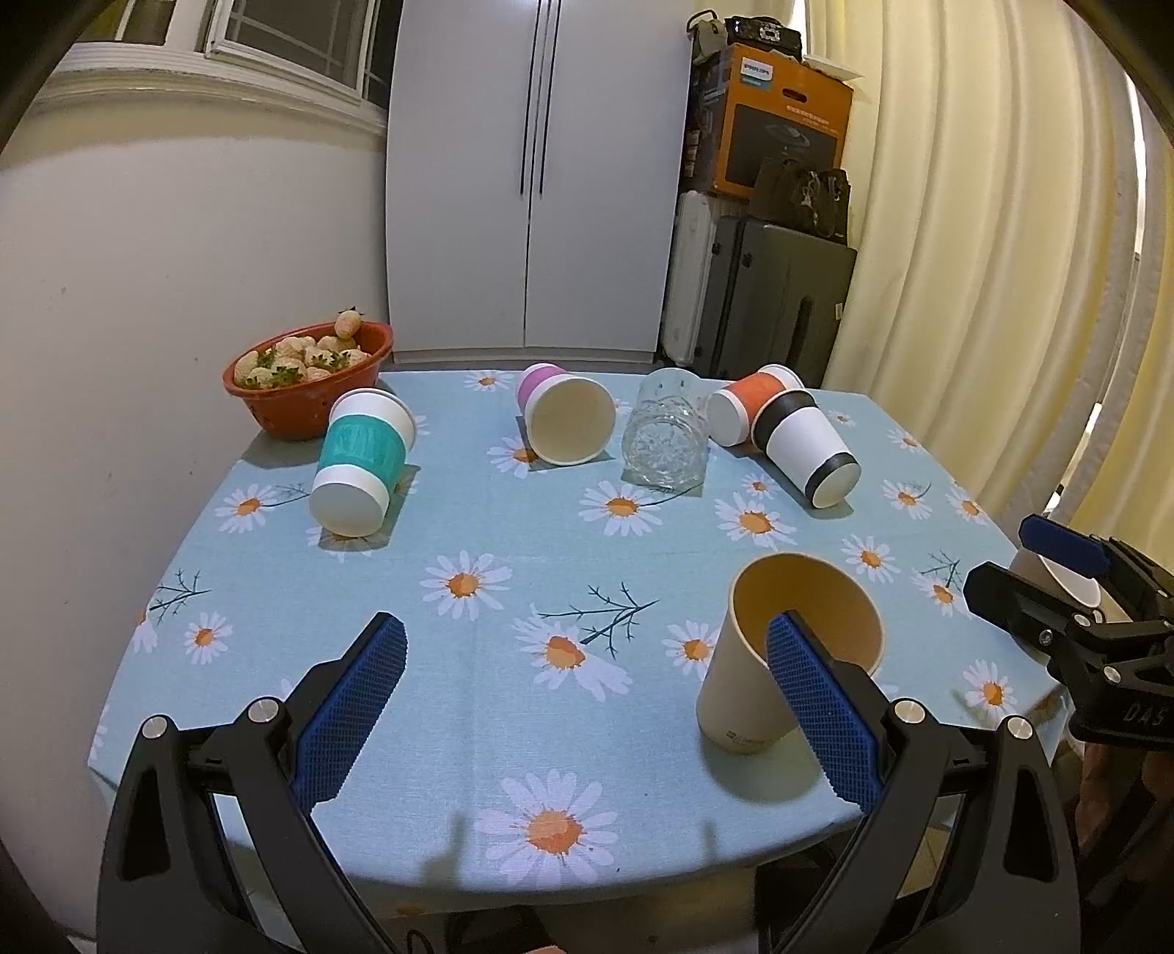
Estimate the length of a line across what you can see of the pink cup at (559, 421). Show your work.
Physical size ≈ 7.5 cm
Endpoints: (544, 462), (578, 376)
Size in pixels = sqrt((578 - 544)^2 + (462 - 376)^2) = 92 px
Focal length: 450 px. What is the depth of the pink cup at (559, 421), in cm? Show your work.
Depth = focal length * physical size / size in pixels = 450 * 7.5 / 92 = 36.7 cm
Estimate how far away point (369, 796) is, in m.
0.155
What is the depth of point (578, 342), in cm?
165.2
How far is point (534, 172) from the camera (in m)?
1.232
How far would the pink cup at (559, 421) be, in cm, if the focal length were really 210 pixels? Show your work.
Depth = focal length * physical size / size in pixels = 210 * 7.5 / 92 = 17.1 cm
